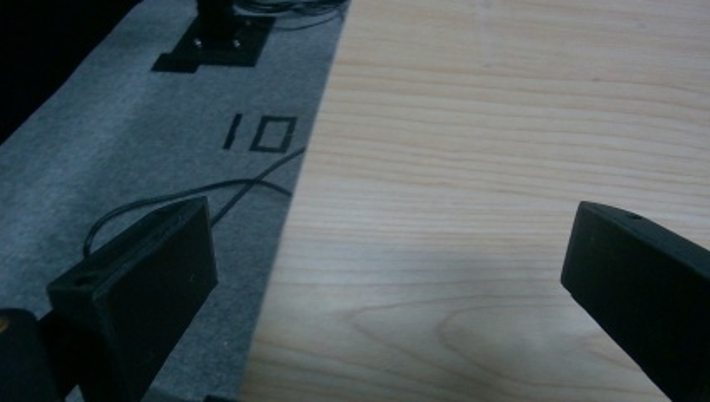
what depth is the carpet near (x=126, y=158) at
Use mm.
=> It's 931 millimeters away.
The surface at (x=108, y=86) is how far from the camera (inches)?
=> It's about 43.9 inches away.
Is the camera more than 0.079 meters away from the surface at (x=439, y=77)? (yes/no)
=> Yes.
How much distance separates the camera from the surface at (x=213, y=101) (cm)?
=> The depth is 106.2 centimeters.
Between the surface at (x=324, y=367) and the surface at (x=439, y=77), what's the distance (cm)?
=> Just about 14.6 centimeters.
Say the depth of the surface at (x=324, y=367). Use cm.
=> Close to 10.6 centimeters.
